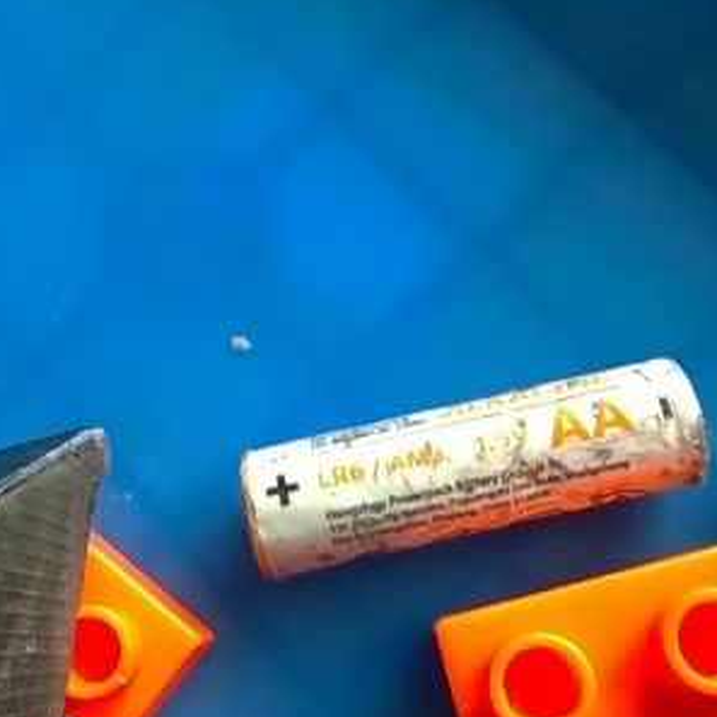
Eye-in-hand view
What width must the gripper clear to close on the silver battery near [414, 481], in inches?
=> 0.5 in.
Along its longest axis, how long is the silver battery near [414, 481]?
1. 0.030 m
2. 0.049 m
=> 2
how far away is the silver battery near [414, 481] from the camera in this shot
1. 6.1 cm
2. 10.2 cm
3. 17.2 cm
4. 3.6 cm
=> 2
